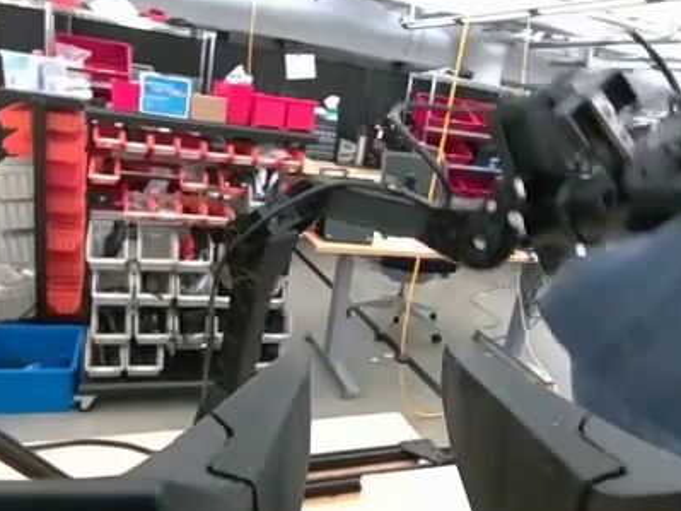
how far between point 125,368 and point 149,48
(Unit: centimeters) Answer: 277.4 centimeters.
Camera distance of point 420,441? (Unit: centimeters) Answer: 93.4 centimeters.
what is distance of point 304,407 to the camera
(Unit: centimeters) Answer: 8.6 centimeters.
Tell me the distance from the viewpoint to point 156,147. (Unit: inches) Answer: 83.4 inches.
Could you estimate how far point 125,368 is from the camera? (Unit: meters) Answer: 2.237 meters.
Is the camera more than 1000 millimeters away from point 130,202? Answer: Yes.
